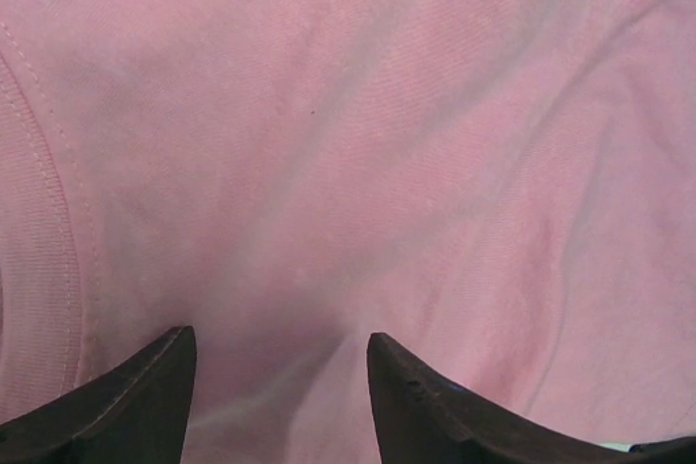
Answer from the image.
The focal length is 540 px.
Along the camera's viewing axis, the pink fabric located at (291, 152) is 14.1 cm out.
